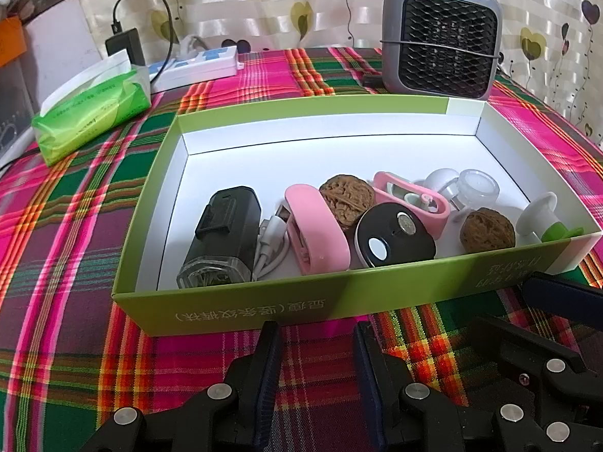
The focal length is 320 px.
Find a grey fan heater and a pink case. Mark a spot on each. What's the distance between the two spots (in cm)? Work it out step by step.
Grey fan heater: at (440, 27), depth ~ 21.5 cm
Pink case: at (320, 248), depth ~ 12.9 cm
Offset in the image plane ~ 22.8 cm
Depth offset = 21.5 - 12.9 = 8.6 cm
Total distance = sqrt(offset in the image plane**2 + depth offset**2) = sqrt(22.8**2 + 8.6**2) = 24.4 cm
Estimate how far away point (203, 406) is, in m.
0.071
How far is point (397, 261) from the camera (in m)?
0.131
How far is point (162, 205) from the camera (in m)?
0.160
